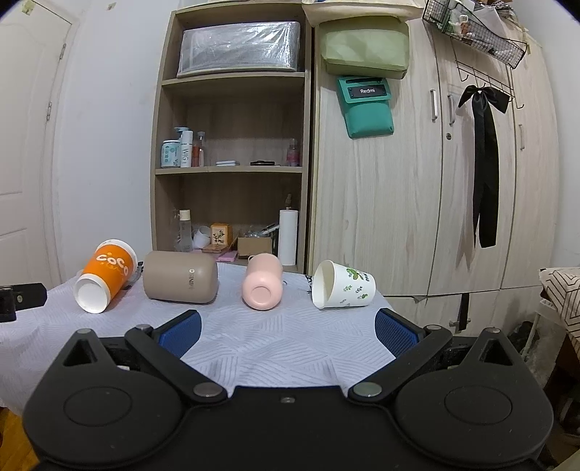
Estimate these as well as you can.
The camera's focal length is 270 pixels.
Q: Which is nearer to us in this shot, the spot at (241,319) or the spot at (387,276)?
A: spot at (241,319)
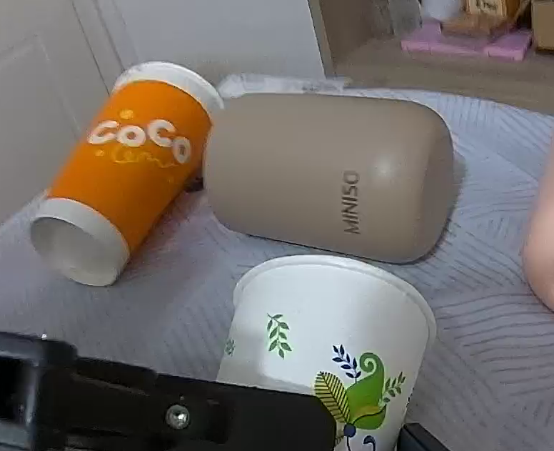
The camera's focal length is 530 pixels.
Q: Which is nearer to us in this shot, the spot at (136,422) or the spot at (256,2)?
A: spot at (136,422)
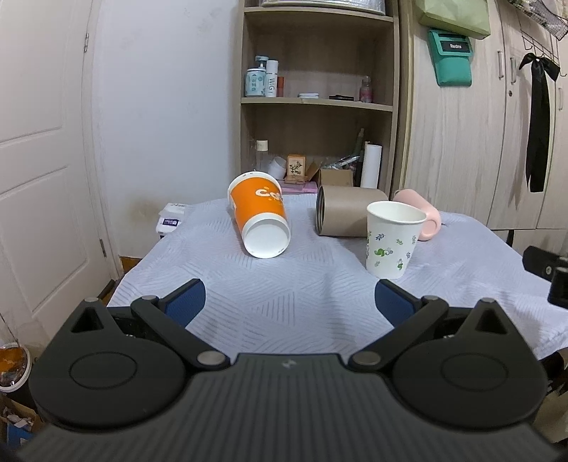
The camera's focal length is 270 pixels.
Q: Which is nearer to us in this shot, the spot at (167,91) or the spot at (263,37)?
A: spot at (263,37)
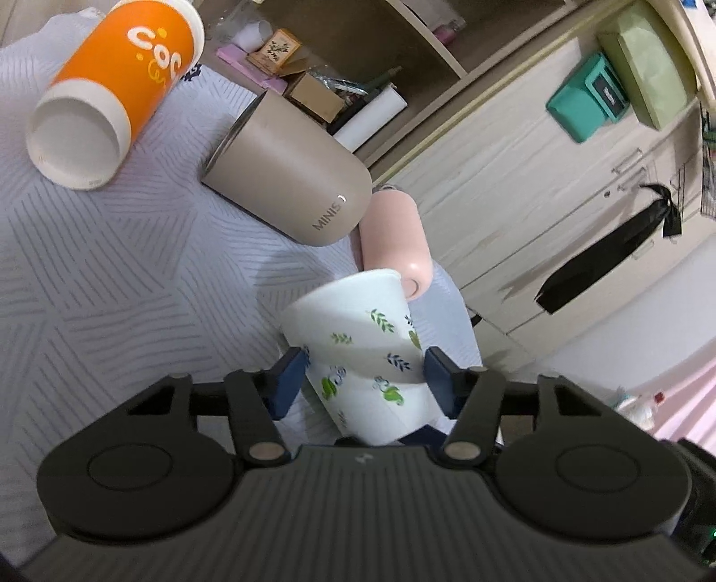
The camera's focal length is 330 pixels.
Q: Which is nearer to us in this shot, the spot at (313,473) or the spot at (418,267)?
A: spot at (313,473)
